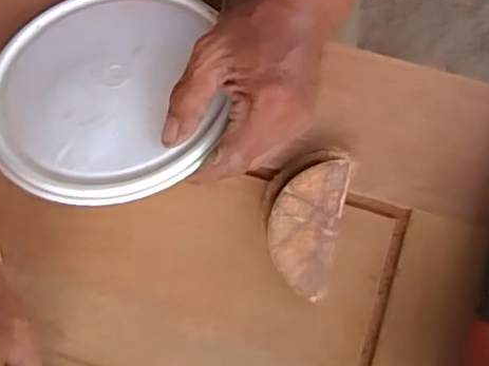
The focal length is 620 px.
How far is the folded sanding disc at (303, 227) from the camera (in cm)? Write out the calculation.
Edge pixels: (339, 151), (307, 301)
Actual size: about 10.6 cm
Size in the image = sqrt((339 - 307)^2 + (301 - 151)^2) = 153 px
Depth = focal length * actual size / size in the image = 620 * 10.6 / 153 = 43.0 cm
